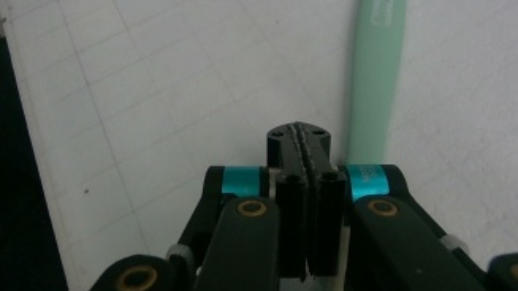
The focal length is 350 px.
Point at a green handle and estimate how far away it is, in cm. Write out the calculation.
Pixel: (379, 26)
Opposite edges: (353, 55), (400, 60)
Span in pixels = √((400 − 353)² + (60 − 55)²) = 47 px
Physical span ≈ 1.7 cm
Distance from the camera = focal length × physical span ÷ span in pixels = 350 × 1.7 ÷ 47 = 12.7 cm
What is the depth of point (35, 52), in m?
0.15
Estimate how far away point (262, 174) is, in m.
0.08
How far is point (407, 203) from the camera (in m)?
0.07
